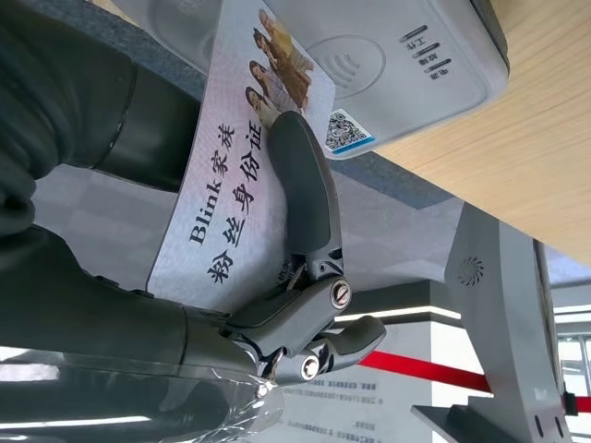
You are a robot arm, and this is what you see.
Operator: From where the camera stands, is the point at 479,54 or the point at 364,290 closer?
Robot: the point at 479,54
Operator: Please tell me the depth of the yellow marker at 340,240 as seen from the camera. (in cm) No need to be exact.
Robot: There isn't a yellow marker in this view.
